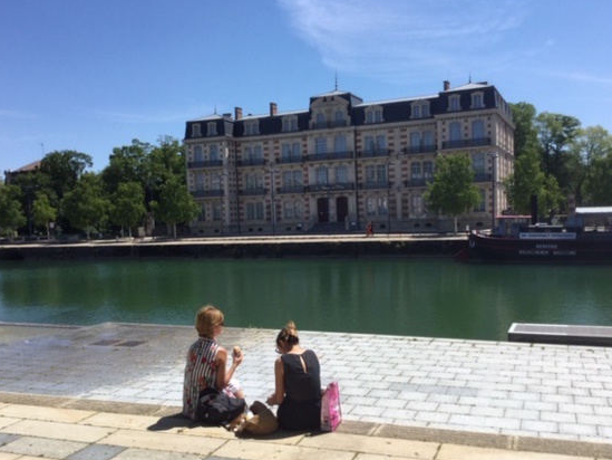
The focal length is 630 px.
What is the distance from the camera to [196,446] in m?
5.24

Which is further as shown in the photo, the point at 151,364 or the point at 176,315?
the point at 176,315

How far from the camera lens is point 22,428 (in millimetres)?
5846

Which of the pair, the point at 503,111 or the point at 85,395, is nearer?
the point at 85,395

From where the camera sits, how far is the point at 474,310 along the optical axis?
20.3 m

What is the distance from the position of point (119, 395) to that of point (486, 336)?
1037cm

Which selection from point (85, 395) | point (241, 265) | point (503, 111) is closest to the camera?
point (85, 395)

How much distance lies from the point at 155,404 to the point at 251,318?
12703 mm

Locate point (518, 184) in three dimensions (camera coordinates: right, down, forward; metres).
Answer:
(16.22, -3.44, 47.98)

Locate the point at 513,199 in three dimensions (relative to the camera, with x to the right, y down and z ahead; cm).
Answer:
(1594, -236, 4843)

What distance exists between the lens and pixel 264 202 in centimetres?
5895

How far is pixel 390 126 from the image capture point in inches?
2104

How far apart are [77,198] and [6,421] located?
56592 millimetres

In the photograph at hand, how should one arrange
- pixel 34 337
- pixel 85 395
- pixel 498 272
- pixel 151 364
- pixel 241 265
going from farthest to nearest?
pixel 241 265, pixel 498 272, pixel 34 337, pixel 151 364, pixel 85 395

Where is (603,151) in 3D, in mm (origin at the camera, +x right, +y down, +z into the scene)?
(28046, -7403, 59407)

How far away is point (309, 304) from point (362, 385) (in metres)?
15.2

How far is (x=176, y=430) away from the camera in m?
5.71

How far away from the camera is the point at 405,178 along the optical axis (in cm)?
5325

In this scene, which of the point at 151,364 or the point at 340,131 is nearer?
the point at 151,364

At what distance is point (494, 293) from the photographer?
24.9 m

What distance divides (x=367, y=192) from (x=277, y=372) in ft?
163

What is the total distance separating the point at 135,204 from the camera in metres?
58.4

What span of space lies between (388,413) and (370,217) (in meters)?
48.5
